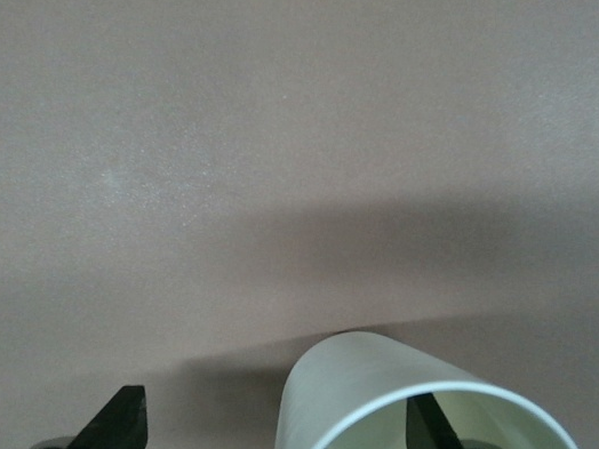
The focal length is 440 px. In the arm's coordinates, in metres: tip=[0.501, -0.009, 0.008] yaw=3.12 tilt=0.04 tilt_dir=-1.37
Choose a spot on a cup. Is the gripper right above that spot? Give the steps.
Cup: at (358, 393)
Spot straight below the gripper: (276, 412)
Offset right in the picture ≈ 0.025 m
Offset up in the picture ≈ 0.026 m
Picture right, in the arm's axes = (cos(yaw), sin(yaw)) = (cos(3.12), sin(3.12)) = (-1.000, 0.022)
Picture up, in the arm's axes = (-sin(yaw), cos(yaw)) = (-0.022, -1.000)
Move = offset right × picture right + offset up × picture up = 0.025 × (-1.000, 0.022) + 0.026 × (-0.022, -1.000) = (-0.026, -0.025) m
Goal = tip + move = (0.501, -0.009) + (-0.026, -0.025) = (0.475, -0.034) m
Length of the move = √((-0.026)² + (-0.025)²) = 0.036 m
Lined up (within 0.02 m)? 0.036 ≥ 0.02, so no
